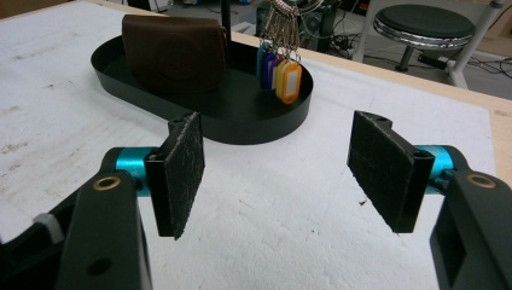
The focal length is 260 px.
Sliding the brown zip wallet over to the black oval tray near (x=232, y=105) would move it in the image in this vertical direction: down.
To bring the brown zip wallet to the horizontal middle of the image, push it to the right.
